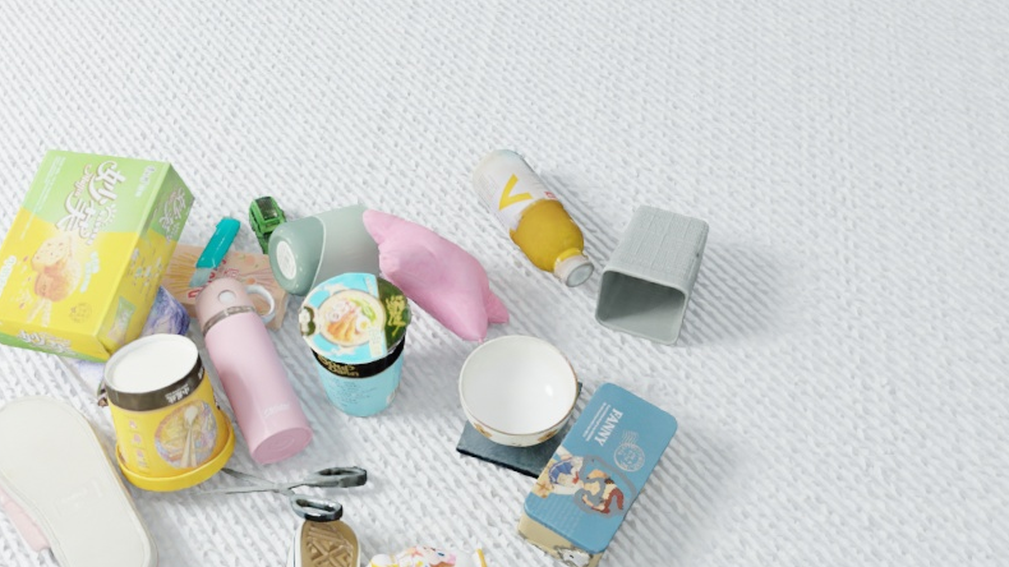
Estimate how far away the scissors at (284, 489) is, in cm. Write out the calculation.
Edge pixels: (199, 491), (347, 488)
Real span parallel to the image plane ≈ 14.1 cm
Span in pixels = √((347 − 199)² + (491 − 488)²) = 148 px
Focal length ≈ 1170 px
Depth = focal length × real span / span in pixels = 1170 × 14.1 / 148 = 111.5 cm
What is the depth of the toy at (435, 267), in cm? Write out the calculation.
Edge pixels: (365, 211), (506, 323)
Real span parallel to the image plane ≈ 18.6 cm
Span in pixels = √((506 − 365)² + (323 − 211)²) = 180 px
Depth = focal length × real span / span in pixels = 1170 × 18.6 / 180 = 120.9 cm
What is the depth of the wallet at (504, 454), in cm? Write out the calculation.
Edge pixels: (456, 445), (558, 446)
Real span parallel to the image plane ≈ 10.3 cm
Span in pixels = √((558 − 456)² + (446 − 445)²) = 102 px
Depth = focal length × real span / span in pixels = 1170 × 10.3 / 102 = 118.1 cm
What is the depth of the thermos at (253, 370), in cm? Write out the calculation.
Edge pixels: (209, 281), (288, 459)
Real span parallel to the image plane ≈ 19.9 cm
Span in pixels = √((288 − 209)² + (459 − 281)²) = 195 px
Depth = focal length × real span / span in pixels = 1170 × 19.9 / 195 = 119.4 cm
